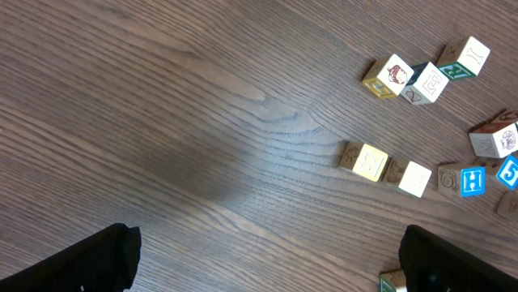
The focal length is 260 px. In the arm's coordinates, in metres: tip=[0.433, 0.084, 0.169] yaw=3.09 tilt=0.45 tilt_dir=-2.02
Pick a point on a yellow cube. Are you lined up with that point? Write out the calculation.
Yellow cube: pixel (364, 159)
Where the gripper would land: (227, 172)
Offset right in the picture: about 0.133 m
Offset up in the picture: about 0.016 m
Picture right, in the arm's axes = (cos(yaw), sin(yaw)) = (cos(3.09), sin(3.09)) = (-0.999, 0.052)
Picture up, in the arm's axes = (-sin(yaw), cos(yaw)) = (-0.052, -0.999)
Move = offset right * picture right + offset up * picture up = 0.133 * (-0.999, 0.052) + 0.016 * (-0.052, -0.999) = (-0.134, -0.009) m
New position = tip + move = (0.433, 0.084) + (-0.134, -0.009) = (0.299, 0.075) m
Length of the move = sqrt((-0.134)^2 + (-0.009)^2) = 0.134 m
Lined up (within 0.02 m)? 0.134 >= 0.02, so no
